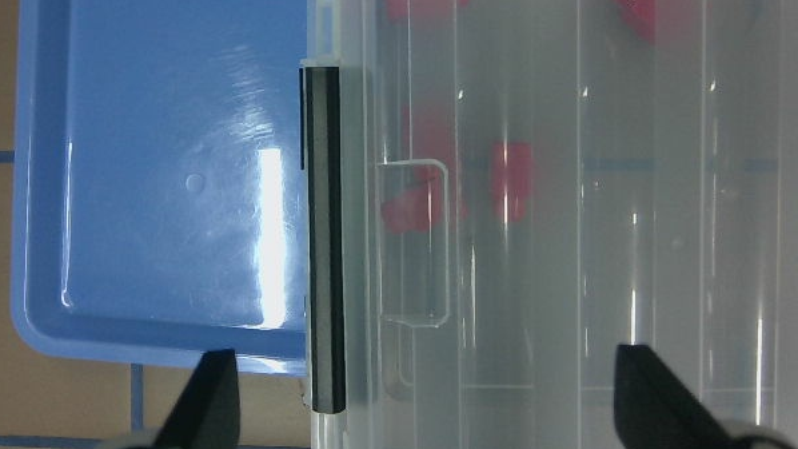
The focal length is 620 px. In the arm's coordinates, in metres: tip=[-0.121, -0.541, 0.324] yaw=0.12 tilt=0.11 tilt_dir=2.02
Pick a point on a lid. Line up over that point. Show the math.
Lid: at (159, 229)
Spot straight below the gripper: (408, 207)
Offset right in the picture ≈ -0.198 m
Offset up in the picture ≈ -0.015 m
Picture right, in the arm's axes = (cos(yaw), sin(yaw)) = (cos(0.12), sin(0.12)) = (0.993, 0.120)
Picture up, in the arm's axes = (-sin(yaw), cos(yaw)) = (-0.120, 0.993)
Move = offset right × picture right + offset up × picture up = -0.198 × (0.993, 0.120) + (-0.015) × (-0.120, 0.993) = (-0.195, -0.039) m
Target = tip + move = (-0.121, -0.541) + (-0.195, -0.039) = (-0.316, -0.580) m
Length of the move = √((-0.195)² + (-0.039)²) = 0.199 m
Lined up before the move (within 0.02 m)? 0.199 ≥ 0.02, so no
